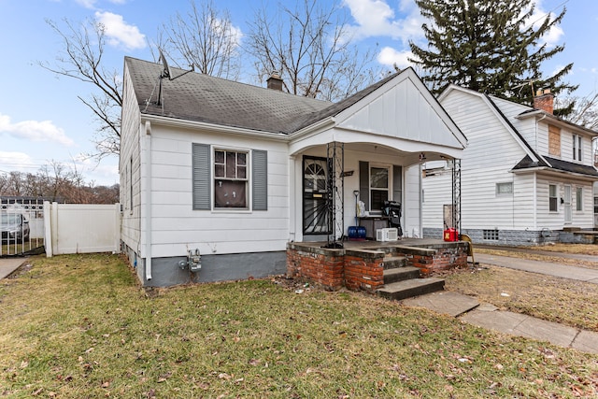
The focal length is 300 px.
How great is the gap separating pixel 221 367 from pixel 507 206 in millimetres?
14630

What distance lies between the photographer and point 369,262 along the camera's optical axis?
515cm

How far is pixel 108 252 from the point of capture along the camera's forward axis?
11.0 metres

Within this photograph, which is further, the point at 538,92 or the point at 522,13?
the point at 522,13

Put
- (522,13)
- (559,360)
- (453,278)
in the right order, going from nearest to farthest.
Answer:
(559,360), (453,278), (522,13)

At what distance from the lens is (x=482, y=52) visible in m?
19.8

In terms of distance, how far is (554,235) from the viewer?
13.1 metres

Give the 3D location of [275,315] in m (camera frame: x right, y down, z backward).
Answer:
(-0.34, 1.65, -4.24)

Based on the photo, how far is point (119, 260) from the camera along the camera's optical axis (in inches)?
365

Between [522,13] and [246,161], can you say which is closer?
[246,161]

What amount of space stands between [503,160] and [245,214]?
12.6 metres

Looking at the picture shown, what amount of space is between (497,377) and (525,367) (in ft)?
1.36

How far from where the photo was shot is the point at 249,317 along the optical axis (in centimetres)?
418

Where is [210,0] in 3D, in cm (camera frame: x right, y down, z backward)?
(-491, -1106, -1655)

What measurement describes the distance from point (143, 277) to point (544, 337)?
20.7ft

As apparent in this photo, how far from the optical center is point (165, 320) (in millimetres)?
4094

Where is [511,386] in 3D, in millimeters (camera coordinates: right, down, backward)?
(1798, 1581, -2520)

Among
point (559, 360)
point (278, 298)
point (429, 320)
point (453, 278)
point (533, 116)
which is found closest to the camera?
point (559, 360)

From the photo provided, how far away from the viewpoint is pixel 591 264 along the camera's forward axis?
827 centimetres

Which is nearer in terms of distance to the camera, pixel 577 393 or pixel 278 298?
pixel 577 393

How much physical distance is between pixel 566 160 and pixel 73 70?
24987mm

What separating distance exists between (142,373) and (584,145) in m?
20.9

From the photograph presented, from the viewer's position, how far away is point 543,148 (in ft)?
43.1
